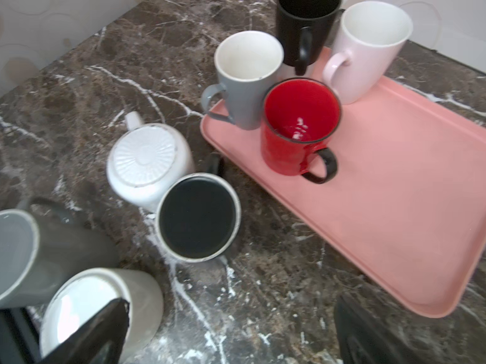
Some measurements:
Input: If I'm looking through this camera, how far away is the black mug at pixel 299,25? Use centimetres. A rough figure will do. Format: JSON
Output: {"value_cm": 28}
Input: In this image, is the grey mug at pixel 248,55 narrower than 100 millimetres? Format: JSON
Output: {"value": true}
